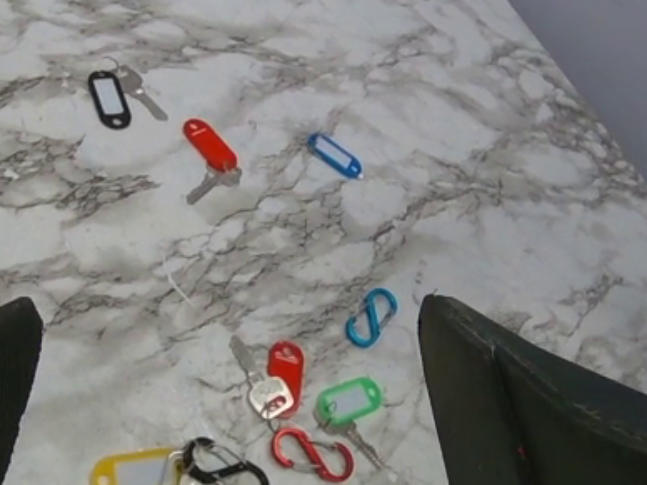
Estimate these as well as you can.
- Is there more horizontal room between the yellow tag at (130, 475) and the left edge of the photo than between it and the right edge?
- no
- Suppose a camera move to centre the yellow tag at (130, 475) is too small. Which side of centre will the yellow tag at (130, 475) still be on, right or left?
- left
